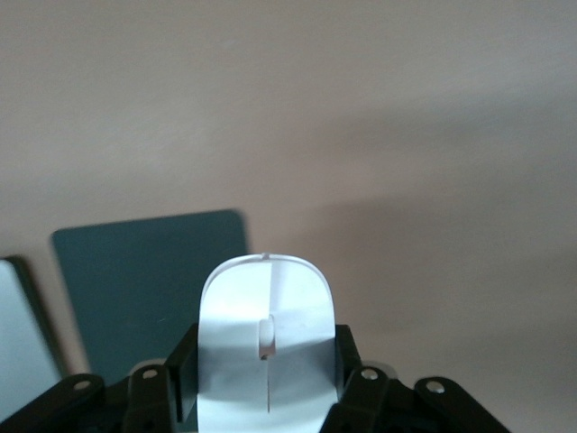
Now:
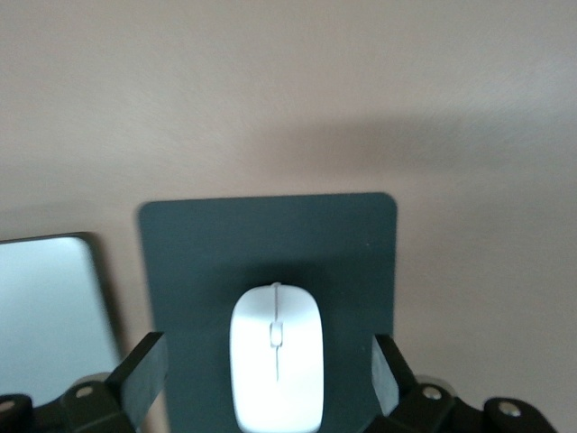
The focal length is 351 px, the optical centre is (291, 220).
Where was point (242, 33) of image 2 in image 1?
[103, 100]
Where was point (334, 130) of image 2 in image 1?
[183, 166]
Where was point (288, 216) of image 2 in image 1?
[159, 233]
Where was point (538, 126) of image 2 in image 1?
[341, 149]
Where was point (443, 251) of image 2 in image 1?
[284, 251]
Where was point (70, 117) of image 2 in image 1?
out of view
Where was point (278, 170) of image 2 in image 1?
[146, 200]
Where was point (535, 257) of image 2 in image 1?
[359, 251]
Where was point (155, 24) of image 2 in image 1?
[37, 99]
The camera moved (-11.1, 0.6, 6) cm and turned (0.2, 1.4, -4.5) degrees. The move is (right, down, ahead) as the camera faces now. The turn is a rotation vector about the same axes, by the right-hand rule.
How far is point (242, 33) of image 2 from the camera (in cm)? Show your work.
Match in image 1: (103, 100)
Lens distortion: small
Without the rotation = (103, 100) rotated by (-0.2, -1.4, 4.5) degrees = (102, 85)
Disparity in x = 102 − 242 = -140 px
Pixels from centre = 102 − 291 = -189 px
Depth = (focal length × move right − pixels from centre × move ahead) ÷ disparity = (351 × (-11.1) − (-189) × 6) ÷ (-140) = (-3896.1 − (-1134)) ÷ (-140) = -2762.1 ÷ (-140) = 19.7 cm
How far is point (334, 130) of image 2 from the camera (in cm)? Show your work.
Match in image 1: (183, 166)
Lens distortion: small
Without the rotation = (183, 166) rotated by (-0.2, -1.4, 4.5) degrees = (178, 158)
Disparity in x = 178 − 334 = -156 px
Pixels from centre = 178 − 291 = -113 px
Depth = (focal length × move right − pixels from centre × move ahead) ÷ disparity = (351 × (-11.1) − (-113) × 6) ÷ (-156) = (-3896.1 − (-678)) ÷ (-156) = -3218.1 ÷ (-156) = 20.6 cm
